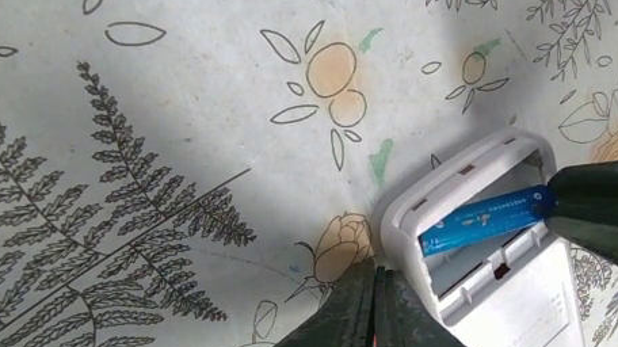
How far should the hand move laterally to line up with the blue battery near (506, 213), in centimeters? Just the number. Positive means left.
-3.3
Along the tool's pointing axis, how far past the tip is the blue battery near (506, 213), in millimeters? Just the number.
16
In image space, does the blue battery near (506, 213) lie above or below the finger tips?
above
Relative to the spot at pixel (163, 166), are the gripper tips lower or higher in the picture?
lower
